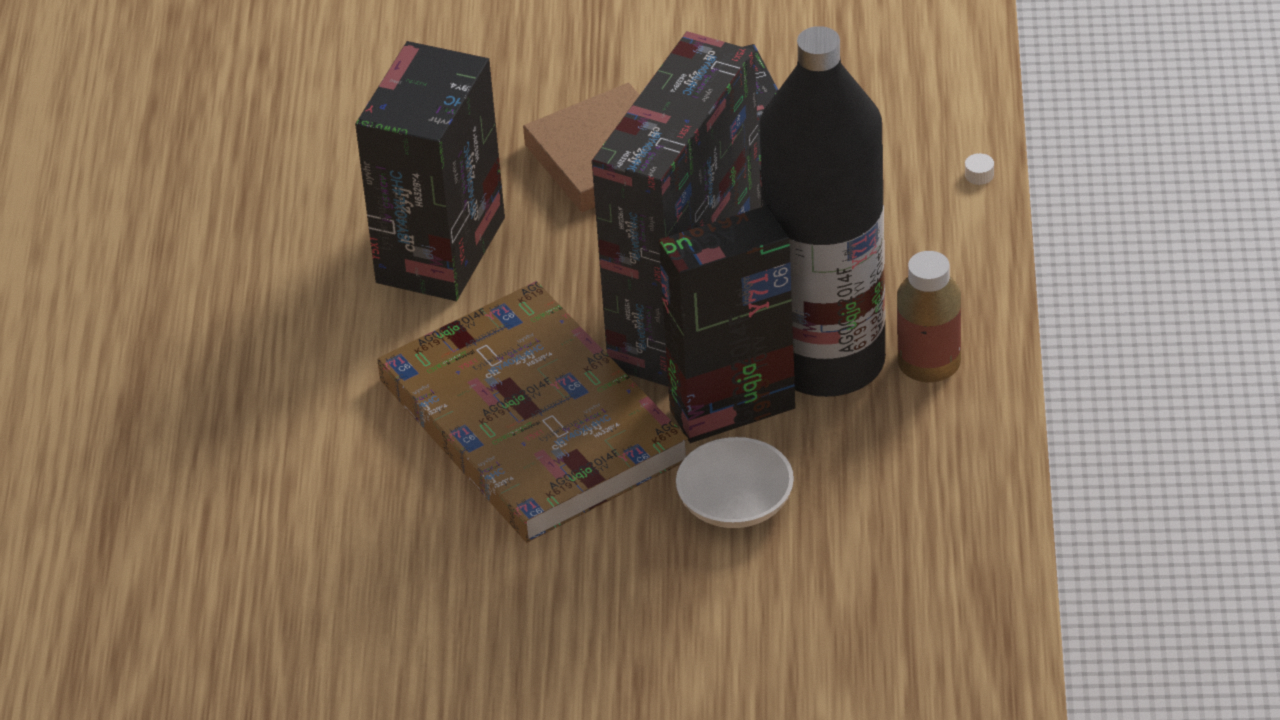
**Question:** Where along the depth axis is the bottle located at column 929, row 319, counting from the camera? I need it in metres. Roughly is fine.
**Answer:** 3.2 metres.

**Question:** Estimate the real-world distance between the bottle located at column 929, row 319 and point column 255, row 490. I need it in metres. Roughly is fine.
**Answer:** 0.5 metres.

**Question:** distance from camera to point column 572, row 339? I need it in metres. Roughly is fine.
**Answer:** 3.2 metres.

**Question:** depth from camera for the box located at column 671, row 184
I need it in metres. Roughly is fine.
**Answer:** 3.1 metres.

